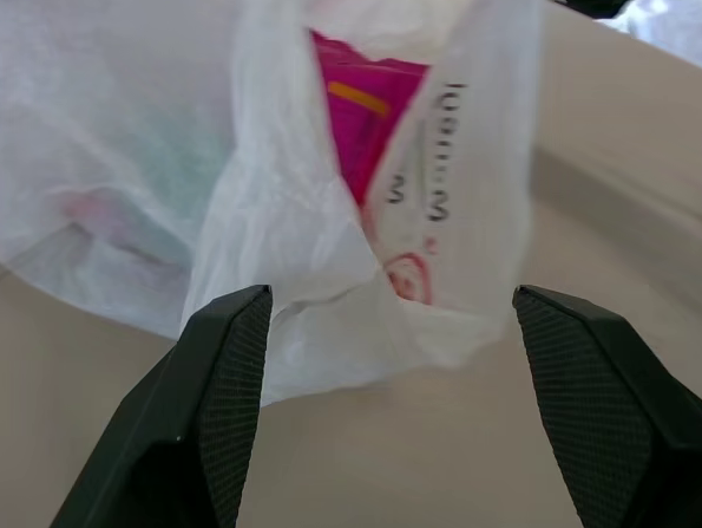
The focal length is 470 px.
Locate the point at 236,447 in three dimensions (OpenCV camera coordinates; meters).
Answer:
(-0.018, 0.029, 0.072)

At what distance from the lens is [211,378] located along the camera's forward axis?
0.064 m

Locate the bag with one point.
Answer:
(264, 219)

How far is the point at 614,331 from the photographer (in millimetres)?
74

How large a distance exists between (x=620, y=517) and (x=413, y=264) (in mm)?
114

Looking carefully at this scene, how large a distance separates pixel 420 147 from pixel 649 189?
292mm

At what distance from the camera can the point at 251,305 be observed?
0.086 metres

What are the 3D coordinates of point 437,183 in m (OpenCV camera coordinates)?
(0.031, -0.029, 0.170)

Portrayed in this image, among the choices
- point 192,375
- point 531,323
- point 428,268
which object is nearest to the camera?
point 192,375

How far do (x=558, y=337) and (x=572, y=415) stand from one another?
0.55 inches

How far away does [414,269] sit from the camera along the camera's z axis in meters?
0.171

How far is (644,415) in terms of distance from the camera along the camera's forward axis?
6.1cm

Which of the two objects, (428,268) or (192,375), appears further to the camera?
(428,268)

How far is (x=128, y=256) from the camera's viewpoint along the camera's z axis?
7.72 inches

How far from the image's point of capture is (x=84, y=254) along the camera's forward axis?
0.640 feet

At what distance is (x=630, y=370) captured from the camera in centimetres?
6.7

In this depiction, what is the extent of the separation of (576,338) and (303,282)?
6.3cm

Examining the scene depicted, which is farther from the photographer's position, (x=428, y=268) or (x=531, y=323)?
(x=428, y=268)
